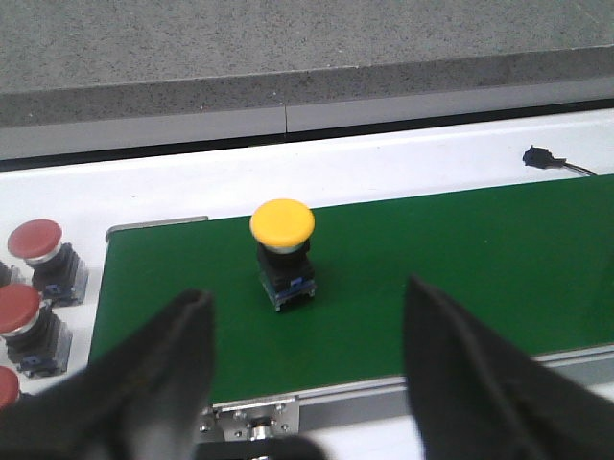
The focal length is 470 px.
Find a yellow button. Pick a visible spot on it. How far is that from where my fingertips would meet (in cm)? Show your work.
Where the fingertips would meet: at (306, 344), depth ~ 11.6 cm
Yellow button: at (282, 222), depth ~ 27.7 cm
Ahead = object depth - fingertip depth = 27.7 - 11.6 = 16.1 cm
Right of the fingertips ~ -1.4 cm
Down from the fingertips ~ -2.6 cm
Straight-line distance = sqrt(ahead**2 + right**2 + down**2) = sqrt(16.1**2 + (-1.4)**2 + (-2.6)**2) = 16.4 cm
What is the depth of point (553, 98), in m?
0.580
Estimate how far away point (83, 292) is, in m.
0.412
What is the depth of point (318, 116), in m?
0.542
